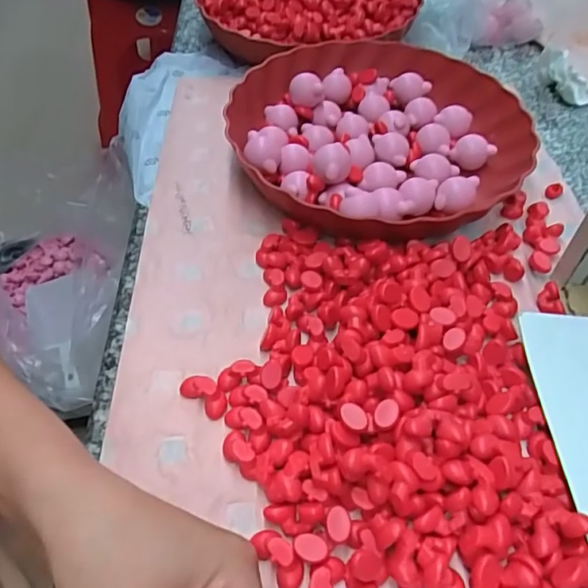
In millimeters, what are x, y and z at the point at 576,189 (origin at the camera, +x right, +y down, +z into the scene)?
(239, -89, 457)

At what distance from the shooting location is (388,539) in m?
0.25

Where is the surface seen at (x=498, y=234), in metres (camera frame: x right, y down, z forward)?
(0.151, -0.044, 0.398)

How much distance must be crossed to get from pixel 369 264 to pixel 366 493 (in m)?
0.15

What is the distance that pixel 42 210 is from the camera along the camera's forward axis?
1210 millimetres

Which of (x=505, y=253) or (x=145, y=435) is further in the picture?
(x=505, y=253)

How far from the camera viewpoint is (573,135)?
50.1 centimetres

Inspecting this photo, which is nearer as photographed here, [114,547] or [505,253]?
[114,547]

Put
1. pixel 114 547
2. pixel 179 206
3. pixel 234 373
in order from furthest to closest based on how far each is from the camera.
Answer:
pixel 179 206
pixel 234 373
pixel 114 547

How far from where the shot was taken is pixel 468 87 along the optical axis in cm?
47.6

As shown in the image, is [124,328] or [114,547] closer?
[114,547]

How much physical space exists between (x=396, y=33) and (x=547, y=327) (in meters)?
0.35

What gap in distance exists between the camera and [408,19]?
1.778 ft

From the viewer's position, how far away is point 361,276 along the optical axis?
365mm

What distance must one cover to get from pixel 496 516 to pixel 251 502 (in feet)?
0.41

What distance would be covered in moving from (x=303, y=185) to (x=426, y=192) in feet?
0.31

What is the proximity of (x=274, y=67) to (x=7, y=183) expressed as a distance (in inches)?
37.33

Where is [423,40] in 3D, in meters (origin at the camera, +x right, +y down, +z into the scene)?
(0.134, -0.261, 0.555)

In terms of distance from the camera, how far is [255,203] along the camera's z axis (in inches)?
16.95

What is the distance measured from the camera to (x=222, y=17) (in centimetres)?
54.1

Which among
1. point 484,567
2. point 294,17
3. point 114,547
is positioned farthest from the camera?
point 294,17

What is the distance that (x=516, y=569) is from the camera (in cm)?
26.0

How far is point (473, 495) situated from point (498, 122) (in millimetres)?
324
